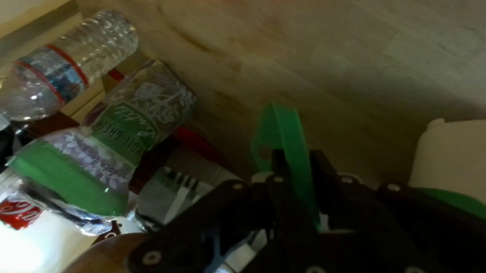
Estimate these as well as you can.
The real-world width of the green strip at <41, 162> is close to 3.9 cm.
